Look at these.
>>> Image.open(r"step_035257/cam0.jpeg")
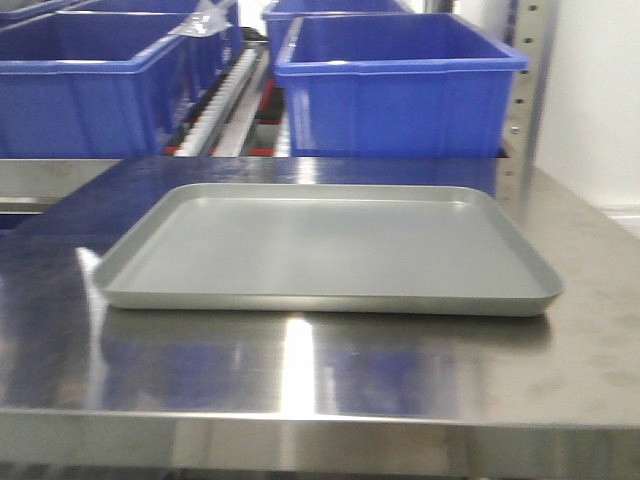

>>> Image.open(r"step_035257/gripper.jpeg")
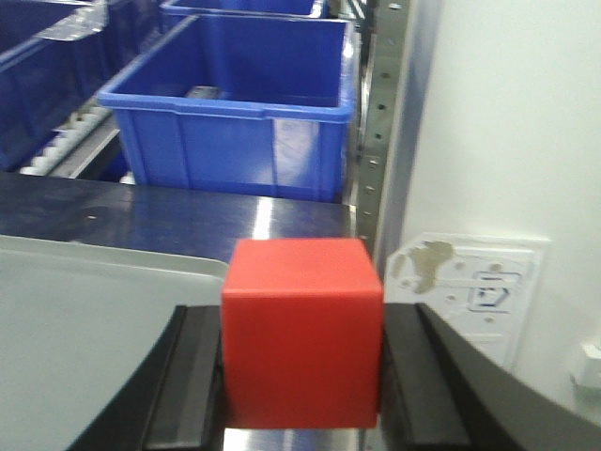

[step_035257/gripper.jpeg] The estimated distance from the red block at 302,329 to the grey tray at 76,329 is 401 mm.
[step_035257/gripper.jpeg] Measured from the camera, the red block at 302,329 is 94 mm away.
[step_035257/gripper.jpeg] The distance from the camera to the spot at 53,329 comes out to 428 mm.
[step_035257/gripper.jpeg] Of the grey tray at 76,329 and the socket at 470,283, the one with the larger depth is the socket.
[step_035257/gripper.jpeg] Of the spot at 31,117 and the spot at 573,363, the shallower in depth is the spot at 31,117.
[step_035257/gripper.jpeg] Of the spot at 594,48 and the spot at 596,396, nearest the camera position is the spot at 594,48.
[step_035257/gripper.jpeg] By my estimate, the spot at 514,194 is 873 mm from the camera.
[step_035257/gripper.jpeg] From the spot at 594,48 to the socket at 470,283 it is 471 mm.
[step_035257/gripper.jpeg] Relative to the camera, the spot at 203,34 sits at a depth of 996 mm.
